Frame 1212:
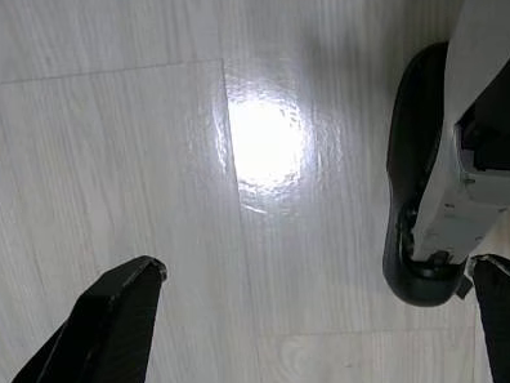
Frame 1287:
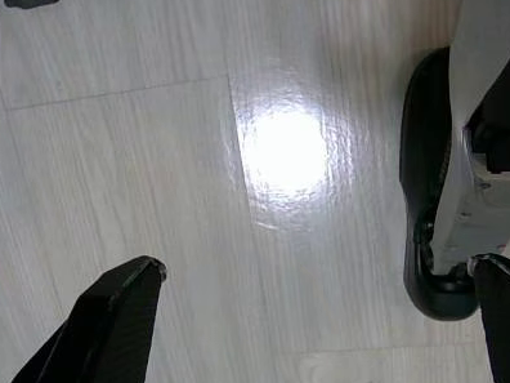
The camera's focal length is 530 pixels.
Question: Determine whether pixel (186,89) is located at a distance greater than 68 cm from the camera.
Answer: no

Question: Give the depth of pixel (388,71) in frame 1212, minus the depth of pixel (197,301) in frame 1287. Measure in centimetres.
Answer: -8.2 cm

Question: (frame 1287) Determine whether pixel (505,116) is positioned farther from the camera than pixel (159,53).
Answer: no

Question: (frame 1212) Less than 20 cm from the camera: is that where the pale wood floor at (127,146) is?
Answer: no

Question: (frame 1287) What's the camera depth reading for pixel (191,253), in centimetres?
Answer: 51.1 cm

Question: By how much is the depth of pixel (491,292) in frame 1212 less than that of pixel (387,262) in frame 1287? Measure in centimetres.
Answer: 37.4 cm

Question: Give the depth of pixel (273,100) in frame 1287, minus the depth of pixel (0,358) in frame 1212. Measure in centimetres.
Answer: -12.6 cm

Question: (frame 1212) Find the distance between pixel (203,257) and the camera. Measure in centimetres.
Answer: 52.0 cm

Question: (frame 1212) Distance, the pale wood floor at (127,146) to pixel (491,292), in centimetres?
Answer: 43.5 cm

